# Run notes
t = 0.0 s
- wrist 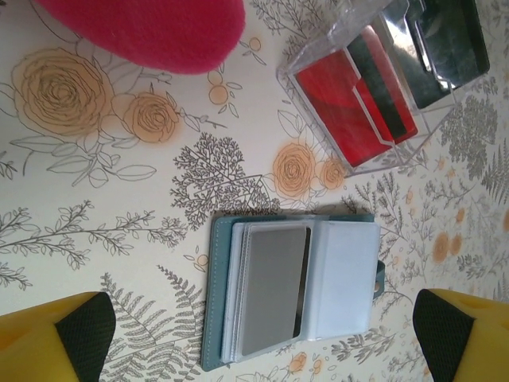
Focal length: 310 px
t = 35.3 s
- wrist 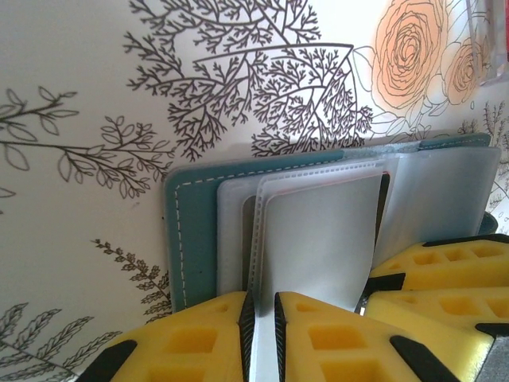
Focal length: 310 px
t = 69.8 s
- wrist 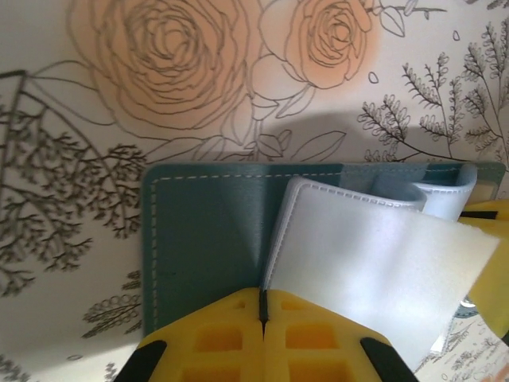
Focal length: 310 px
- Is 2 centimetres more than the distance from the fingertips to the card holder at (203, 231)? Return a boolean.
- False
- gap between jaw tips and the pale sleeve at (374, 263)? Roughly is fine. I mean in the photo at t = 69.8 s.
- 4 centimetres.
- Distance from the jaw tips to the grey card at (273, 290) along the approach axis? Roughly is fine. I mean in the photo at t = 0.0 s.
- 10 centimetres.
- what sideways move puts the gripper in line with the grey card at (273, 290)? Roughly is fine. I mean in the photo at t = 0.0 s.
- Right by 1 centimetre.
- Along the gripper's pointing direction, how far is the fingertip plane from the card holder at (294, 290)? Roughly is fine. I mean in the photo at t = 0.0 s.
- 11 centimetres.
